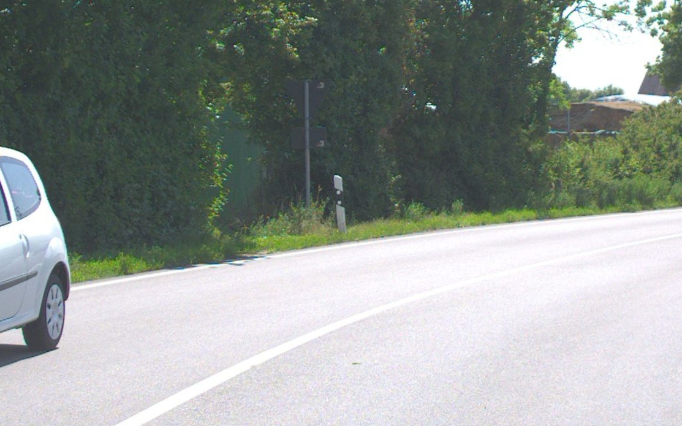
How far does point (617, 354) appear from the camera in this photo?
15.8 m

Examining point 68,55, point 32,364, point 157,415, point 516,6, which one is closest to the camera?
point 157,415

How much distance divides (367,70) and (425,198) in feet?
14.2

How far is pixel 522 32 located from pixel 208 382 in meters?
32.2

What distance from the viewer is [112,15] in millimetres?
27997

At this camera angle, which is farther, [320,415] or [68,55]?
[68,55]

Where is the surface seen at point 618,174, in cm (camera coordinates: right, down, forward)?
(677, -91, 5114)

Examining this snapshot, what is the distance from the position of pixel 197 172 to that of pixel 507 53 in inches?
618

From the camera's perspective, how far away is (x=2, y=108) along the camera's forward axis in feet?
82.9

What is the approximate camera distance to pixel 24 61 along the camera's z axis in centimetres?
2591

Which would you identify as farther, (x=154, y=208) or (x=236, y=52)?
(x=236, y=52)

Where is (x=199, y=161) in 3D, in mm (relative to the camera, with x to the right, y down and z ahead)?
(-2082, -756, 30930)

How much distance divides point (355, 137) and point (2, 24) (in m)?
13.3

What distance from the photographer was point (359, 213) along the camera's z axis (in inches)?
1289

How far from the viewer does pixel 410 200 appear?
130ft

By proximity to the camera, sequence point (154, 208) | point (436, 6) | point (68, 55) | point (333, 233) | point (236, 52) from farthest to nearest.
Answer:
point (436, 6) → point (236, 52) → point (333, 233) → point (154, 208) → point (68, 55)

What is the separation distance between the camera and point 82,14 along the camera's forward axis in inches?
1056

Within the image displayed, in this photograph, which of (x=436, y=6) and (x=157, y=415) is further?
(x=436, y=6)

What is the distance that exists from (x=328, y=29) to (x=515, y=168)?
30.4ft

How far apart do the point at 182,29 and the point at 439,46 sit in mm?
15619

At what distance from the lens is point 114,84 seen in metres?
27.9

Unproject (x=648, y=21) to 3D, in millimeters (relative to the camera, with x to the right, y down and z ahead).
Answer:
(7425, -4596, 50514)

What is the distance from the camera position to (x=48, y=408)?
39.6 feet
